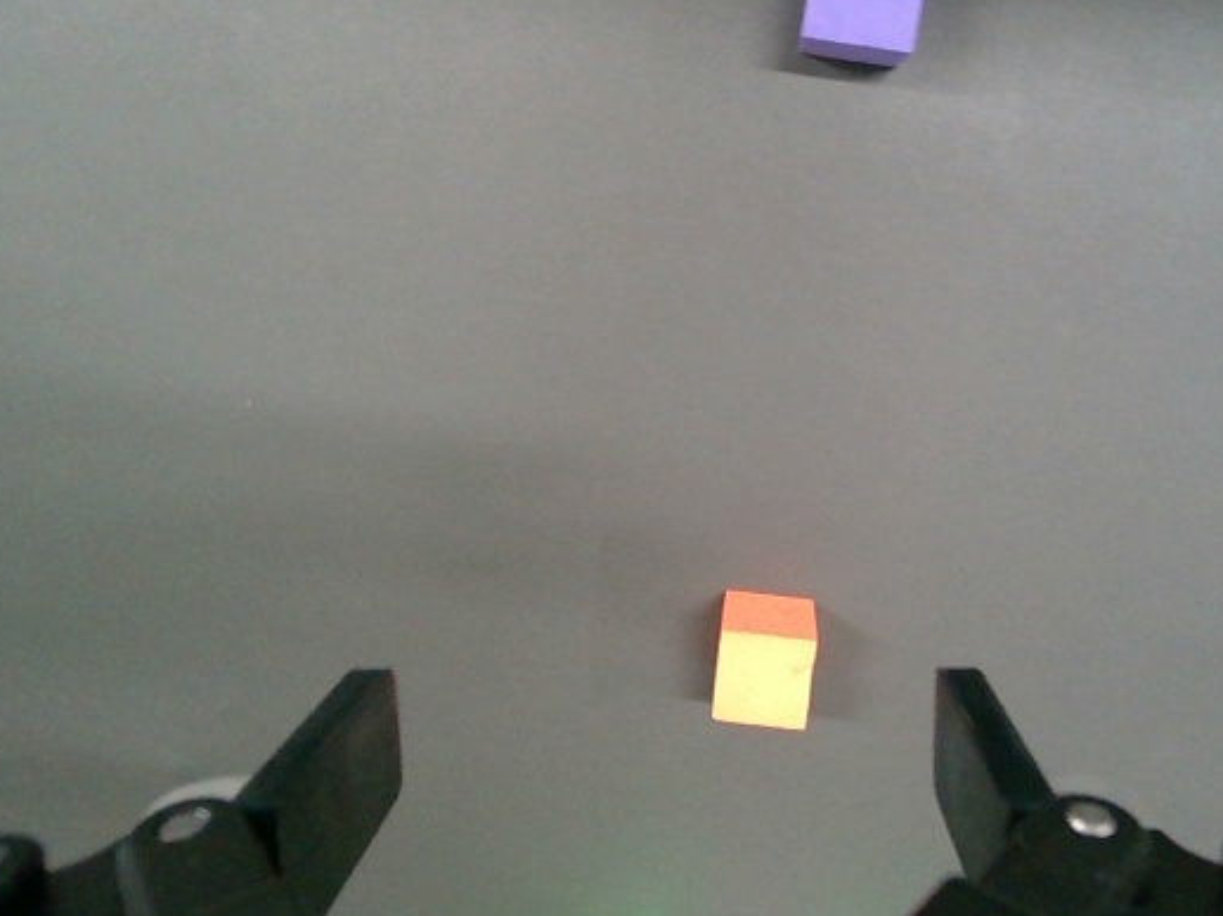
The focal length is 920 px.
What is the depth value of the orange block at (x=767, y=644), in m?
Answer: about 0.571 m
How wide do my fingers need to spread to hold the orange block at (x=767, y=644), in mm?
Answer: about 58 mm
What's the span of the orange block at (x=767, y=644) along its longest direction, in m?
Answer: about 0.084 m
